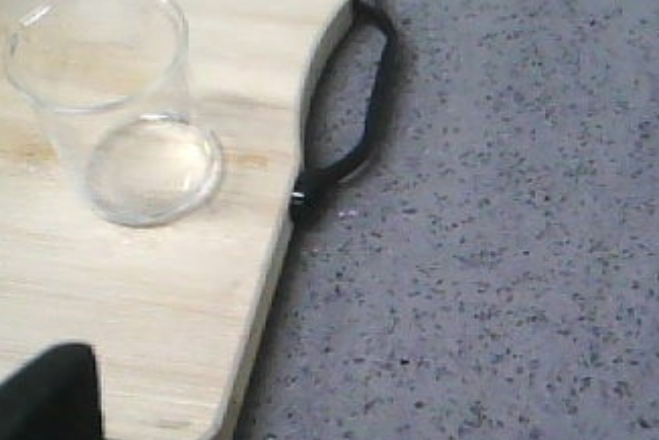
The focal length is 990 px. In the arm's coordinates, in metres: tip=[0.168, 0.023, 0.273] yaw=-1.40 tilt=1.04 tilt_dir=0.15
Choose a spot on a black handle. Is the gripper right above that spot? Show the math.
Black handle: at (382, 90)
Spot straight below the gripper: below the image
Error right in the image: about -0.019 m
Error up in the image: about 0.186 m
Image right, in the arm's axes = (cos(yaw), sin(yaw)) = (cos(-1.40), sin(-1.40)) = (0.170, -0.985)
Image up, in the arm's axes = (-sin(yaw), cos(yaw)) = (0.985, 0.170)
Move = error right * image right + error up * image up = -0.019 * (0.170, -0.985) + 0.186 * (0.985, 0.170) = (0.180, 0.050) m
Goal = tip + move = (0.168, 0.023) + (0.180, 0.050) = (0.348, 0.073) m
Distance to move = sqrt(0.180^2 + 0.050^2) = 0.187 m
Lined up (within 0.02 m)? 0.187 >= 0.02, so no
